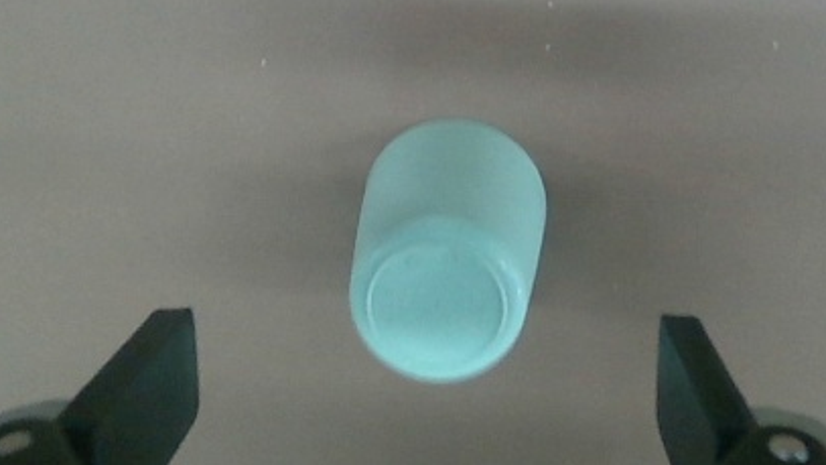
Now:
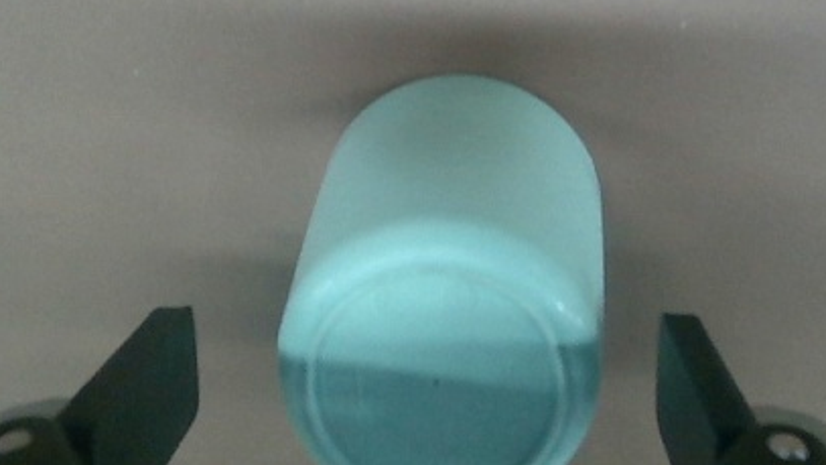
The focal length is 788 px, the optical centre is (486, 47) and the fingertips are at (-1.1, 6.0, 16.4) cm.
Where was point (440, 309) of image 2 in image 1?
[438, 266]
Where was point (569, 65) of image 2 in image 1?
[525, 113]
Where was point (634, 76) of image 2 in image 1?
[567, 119]
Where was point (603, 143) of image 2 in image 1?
[547, 161]
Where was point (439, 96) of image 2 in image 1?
[440, 135]
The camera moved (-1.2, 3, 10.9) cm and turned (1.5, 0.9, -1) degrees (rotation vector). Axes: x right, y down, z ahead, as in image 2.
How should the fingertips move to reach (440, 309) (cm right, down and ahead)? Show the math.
In image 1: (438, 266)
Lens distortion: small
Without the rotation = (438, 266) rotated by (-1.5, -0.9, 1) degrees = (421, 288)
Shift in y = 288 − 309 = -21 px
Pixels from centre = 288 − 47 = 241 px
Depth = (focal length × move down − pixels from centre × move ahead) ÷ shift = (788 × 3 − 241 × 10.9) ÷ (-21) = (2364 − 2626.9) ÷ (-21) = -262.9 ÷ (-21) = 12.5 cm
Right of the camera = (x − centre x) × depth ÷ focal length = (440 − 486) × 12.5 ÷ 788 = -0.7 cm
Down from the camera = (y − centre y) × depth ÷ focal length = (309 − 47) × 12.5 ÷ 788 = 4.2 cm
From the fingertips = (right, down, depth) − fingertips = (-0.7, 4.2, 12.5) − (-1.1, 6.0, 16.4) = (0.4, -1.8, -3.9) cm
Between the fingers? no
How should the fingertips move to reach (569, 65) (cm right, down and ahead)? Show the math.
In image 1: (525, 113)
Lens distortion: small
Without the rotation = (525, 113) rotated by (-1.5, -0.9, 1) degrees = (511, 134)
Shift in y = 134 − 65 = 69 px
Pixels from centre = 134 − 47 = 87 px
Depth = (focal length × move down − pixels from centre × move ahead) ÷ shift = (788 × 3 − 87 × 10.9) ÷ 69 = (2364 − 948.3) ÷ 69 = 1415.7 ÷ 69 = 20.5 cm
Right of the camera = (x − centre x) × depth ÷ focal length = (569 − 486) × 20.5 ÷ 788 = 2.2 cm
Down from the camera = (y − centre y) × depth ÷ focal length = (65 − 47) × 20.5 ÷ 788 = 0.5 cm
From the fingertips = (right, down, depth) − fingertips = (2.2, 0.5, 20.5) − (-1.1, 6.0, 16.4) = (3.3, -5.5, 4.1) cm
Between the fingers? no
